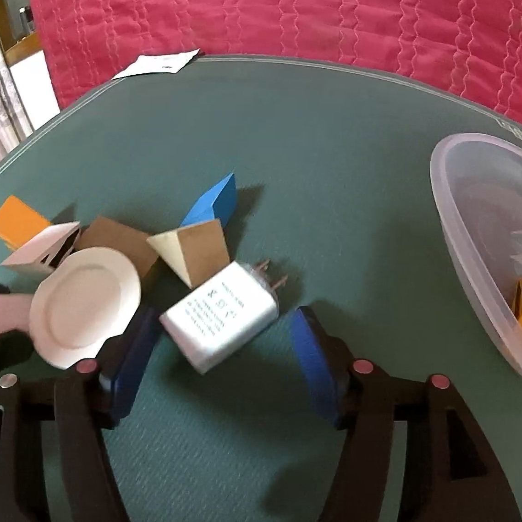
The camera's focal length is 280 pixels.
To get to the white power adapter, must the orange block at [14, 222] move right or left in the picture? Right
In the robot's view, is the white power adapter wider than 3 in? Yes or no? No
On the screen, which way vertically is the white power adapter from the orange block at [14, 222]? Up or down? Down
